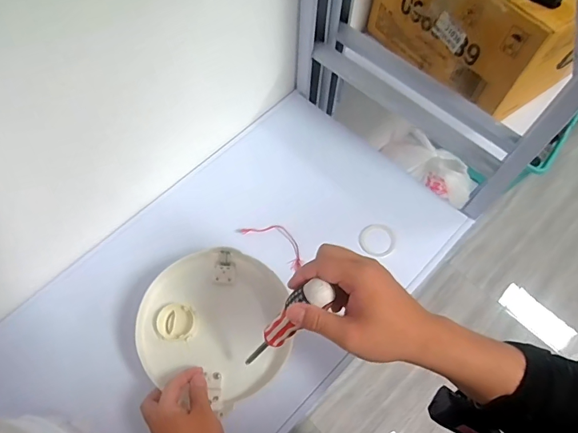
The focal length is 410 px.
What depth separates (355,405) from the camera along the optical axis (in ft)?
4.42

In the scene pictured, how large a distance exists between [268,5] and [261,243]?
1.179ft

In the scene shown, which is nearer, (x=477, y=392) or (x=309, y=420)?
(x=477, y=392)

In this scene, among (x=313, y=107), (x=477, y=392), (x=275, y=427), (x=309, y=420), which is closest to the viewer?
(x=477, y=392)

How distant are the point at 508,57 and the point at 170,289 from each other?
0.62m

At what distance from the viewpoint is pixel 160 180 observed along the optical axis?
70.9 centimetres

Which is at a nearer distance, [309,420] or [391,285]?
[391,285]

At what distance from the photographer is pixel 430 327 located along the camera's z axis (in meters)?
0.35

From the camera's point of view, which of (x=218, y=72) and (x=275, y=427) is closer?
(x=275, y=427)

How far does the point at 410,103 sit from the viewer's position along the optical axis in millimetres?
665

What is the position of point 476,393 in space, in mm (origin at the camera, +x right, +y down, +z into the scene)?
(165, 157, 356)

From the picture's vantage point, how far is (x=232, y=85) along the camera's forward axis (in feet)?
2.30

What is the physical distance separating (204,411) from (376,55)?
0.64 m

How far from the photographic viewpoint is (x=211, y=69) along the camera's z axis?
67.3 cm

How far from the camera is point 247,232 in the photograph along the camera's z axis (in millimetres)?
643

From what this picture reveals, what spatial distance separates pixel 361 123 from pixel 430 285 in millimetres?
787

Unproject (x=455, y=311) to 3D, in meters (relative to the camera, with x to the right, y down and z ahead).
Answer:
(0.691, 0.398, 1.691)

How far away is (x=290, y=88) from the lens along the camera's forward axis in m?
0.79

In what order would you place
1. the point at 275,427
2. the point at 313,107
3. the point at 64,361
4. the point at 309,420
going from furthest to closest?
the point at 309,420
the point at 313,107
the point at 64,361
the point at 275,427

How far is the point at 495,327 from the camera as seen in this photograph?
1.60m

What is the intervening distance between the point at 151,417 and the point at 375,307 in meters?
0.31

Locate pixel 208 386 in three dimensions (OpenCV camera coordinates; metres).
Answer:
(-0.104, 0.220, 0.511)

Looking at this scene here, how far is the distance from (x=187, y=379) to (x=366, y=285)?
0.929 feet
